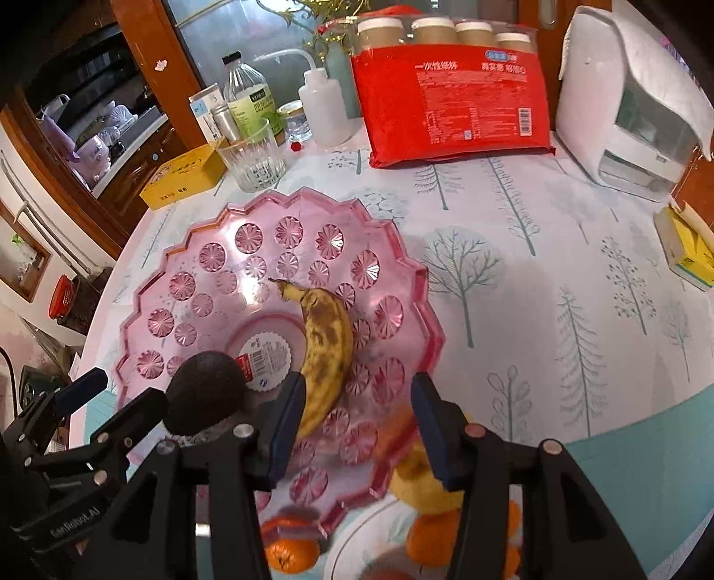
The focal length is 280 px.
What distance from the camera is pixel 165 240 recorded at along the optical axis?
347 mm

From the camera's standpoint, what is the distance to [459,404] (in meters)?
0.189

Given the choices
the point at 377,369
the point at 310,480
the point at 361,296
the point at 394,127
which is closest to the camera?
the point at 310,480

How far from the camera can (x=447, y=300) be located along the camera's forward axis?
0.752 ft

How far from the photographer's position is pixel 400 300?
175mm

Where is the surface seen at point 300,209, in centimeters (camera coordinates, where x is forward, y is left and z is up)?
(22.6, 5.1, 8.6)

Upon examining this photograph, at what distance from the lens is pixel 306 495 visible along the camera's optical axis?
0.131m

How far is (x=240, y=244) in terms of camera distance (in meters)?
0.245

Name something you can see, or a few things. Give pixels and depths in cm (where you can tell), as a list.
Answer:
- yellow fruit (424,486): 12.5 cm
- dark avocado (205,393): 16.4 cm
- pink cut-glass fruit bowl (214,263)
- spotted banana (326,348): 17.9 cm
- white plate (353,549)
- small yellow box (687,250)

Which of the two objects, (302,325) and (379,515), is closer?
(379,515)

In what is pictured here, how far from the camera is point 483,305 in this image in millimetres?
222

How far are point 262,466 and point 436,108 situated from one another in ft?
1.159

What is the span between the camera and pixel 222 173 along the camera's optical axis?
39.7 centimetres

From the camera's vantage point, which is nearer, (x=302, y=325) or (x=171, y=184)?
(x=302, y=325)

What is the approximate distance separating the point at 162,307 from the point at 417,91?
0.360 m

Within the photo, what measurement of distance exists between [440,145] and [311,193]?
184 mm

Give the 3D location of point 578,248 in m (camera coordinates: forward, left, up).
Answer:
(0.229, -0.248, 0.066)

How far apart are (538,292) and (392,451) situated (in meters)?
0.199
